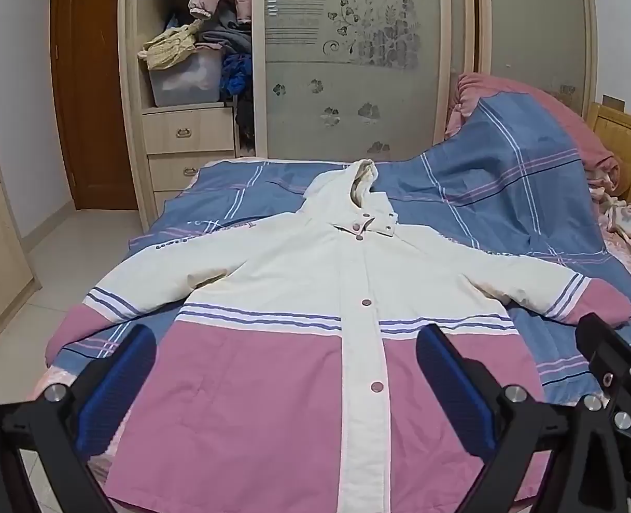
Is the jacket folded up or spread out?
The jacket is spread out flat with its sleeves out to the sides.
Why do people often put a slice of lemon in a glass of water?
To add flavour
Compare the depth of the point at column 202, row 0 and the point at column 504, row 359. Which is farther?
point at column 202, row 0
which of the point at column 227, row 50 and the point at column 363, row 315 does the camera see from farther away
point at column 227, row 50
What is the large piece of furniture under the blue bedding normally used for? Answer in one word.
Sleeping
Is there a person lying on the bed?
No, nobody is lying on the bed.
please estimate depth for the point at column 66, row 156
Give it in cm. Just the number.
165.7
Of the pink-and-white hooded jacket near column 310, row 321 and the point at column 64, row 84, which is a longer way from the camera?
point at column 64, row 84
